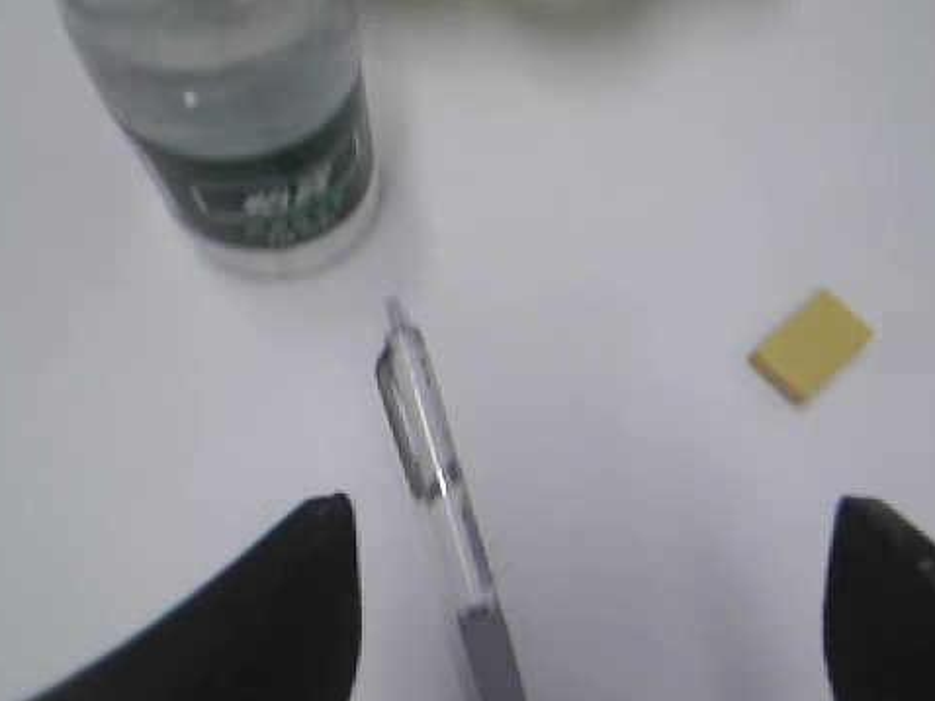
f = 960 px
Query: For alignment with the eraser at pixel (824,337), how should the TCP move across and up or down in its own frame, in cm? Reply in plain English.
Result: To line the gripper up with the eraser at pixel (824,337) in its own frame, it should move 7.3 cm to the right and 3.9 cm down.
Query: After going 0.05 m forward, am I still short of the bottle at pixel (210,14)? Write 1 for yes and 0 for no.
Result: 1
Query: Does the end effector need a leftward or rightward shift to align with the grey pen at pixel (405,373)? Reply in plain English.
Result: For alignment with the grey pen at pixel (405,373), the direction of travel is left.
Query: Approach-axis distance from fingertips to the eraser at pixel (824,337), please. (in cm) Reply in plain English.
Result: Counting only the direction the gripper points, the eraser at pixel (824,337) is ahead of the jaw tips by 16.5 cm.
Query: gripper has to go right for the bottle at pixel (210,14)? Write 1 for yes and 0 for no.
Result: 0
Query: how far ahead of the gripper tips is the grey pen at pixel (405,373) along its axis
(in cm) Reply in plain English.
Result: Looking down the gripper's axis, the fingertips are behind the grey pen at pixel (405,373) by 14.7 cm.
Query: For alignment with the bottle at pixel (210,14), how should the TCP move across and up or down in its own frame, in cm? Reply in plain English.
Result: To line the gripper up with the bottle at pixel (210,14) in its own frame, it should move 7.3 cm to the left and 5.8 cm up.
